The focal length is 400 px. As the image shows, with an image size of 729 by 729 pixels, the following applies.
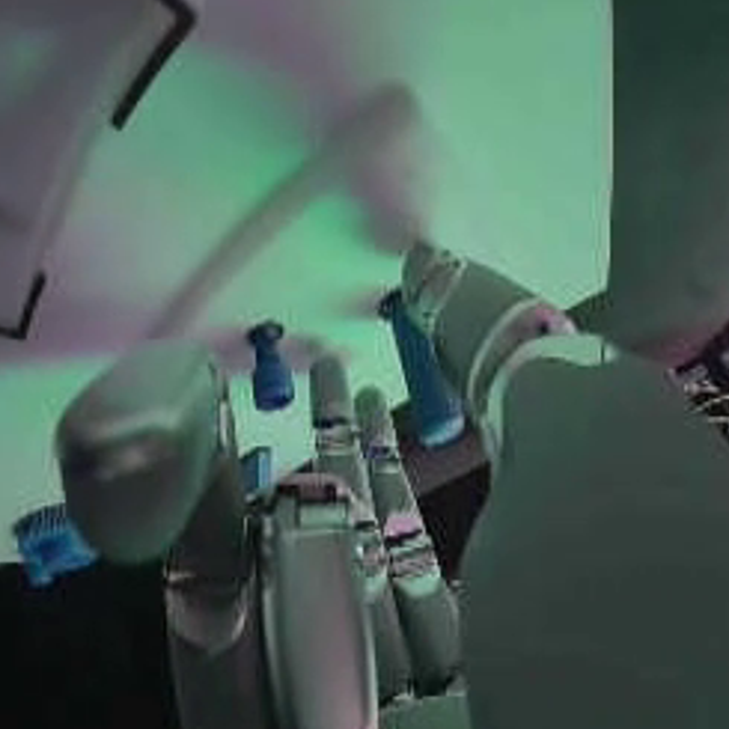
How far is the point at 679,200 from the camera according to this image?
145mm

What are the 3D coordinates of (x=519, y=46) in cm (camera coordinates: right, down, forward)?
(3.1, -6.1, 8.1)

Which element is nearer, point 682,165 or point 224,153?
point 224,153

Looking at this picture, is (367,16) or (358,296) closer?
(367,16)

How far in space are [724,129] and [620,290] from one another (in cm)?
11.4

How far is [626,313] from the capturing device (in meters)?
0.249

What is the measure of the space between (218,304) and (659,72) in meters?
0.142

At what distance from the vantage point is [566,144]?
0.357 ft

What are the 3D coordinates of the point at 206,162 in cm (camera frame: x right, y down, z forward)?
(-3.6, -3.6, 8.5)

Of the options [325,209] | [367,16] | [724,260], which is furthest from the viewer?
[724,260]

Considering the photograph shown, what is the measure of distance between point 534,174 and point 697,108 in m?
0.067

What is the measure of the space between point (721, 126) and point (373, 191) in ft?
0.449

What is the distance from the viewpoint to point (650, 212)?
15.1 cm

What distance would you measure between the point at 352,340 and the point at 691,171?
156 mm

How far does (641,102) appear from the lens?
99mm

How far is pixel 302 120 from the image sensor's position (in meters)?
0.086

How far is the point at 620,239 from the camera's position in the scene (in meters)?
0.164

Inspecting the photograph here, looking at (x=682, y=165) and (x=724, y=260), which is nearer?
(x=682, y=165)

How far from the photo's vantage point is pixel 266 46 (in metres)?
0.070

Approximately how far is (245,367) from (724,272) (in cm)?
33.6

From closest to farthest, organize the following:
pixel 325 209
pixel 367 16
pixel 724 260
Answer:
1. pixel 367 16
2. pixel 325 209
3. pixel 724 260

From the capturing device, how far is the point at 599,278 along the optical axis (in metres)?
0.192

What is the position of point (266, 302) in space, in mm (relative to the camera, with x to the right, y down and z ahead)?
(-31, -16, 127)
